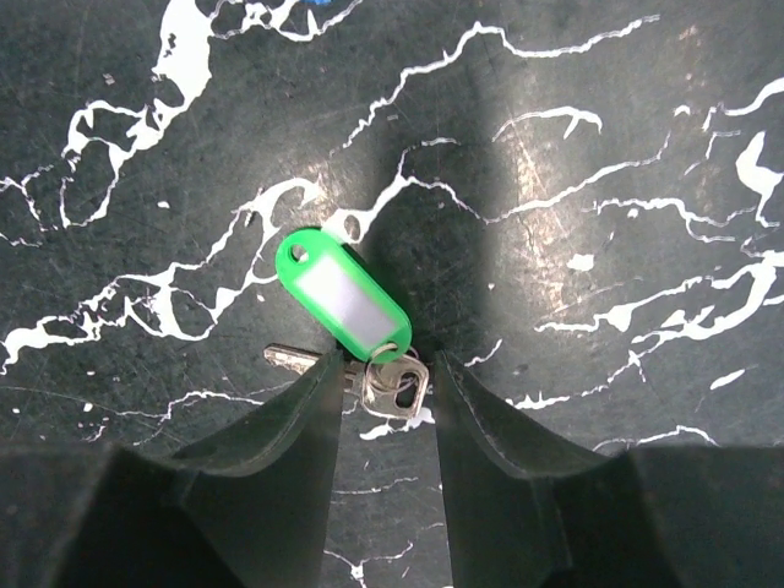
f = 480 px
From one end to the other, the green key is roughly 49 millimetres.
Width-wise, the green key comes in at 21 millimetres.
